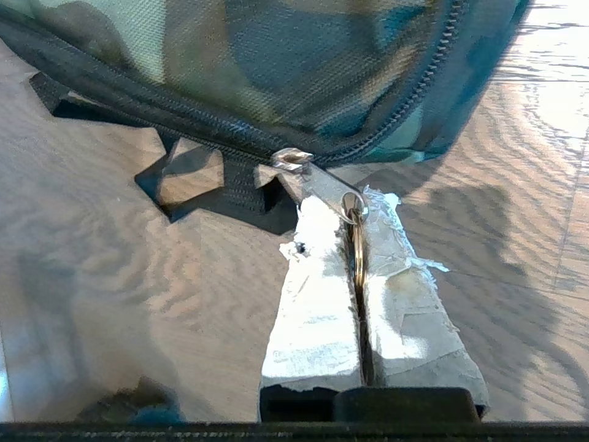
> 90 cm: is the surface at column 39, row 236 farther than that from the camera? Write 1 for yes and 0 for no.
0
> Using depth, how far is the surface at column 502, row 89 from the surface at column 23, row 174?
53.7 cm
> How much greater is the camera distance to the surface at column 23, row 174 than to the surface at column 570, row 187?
28.2 cm
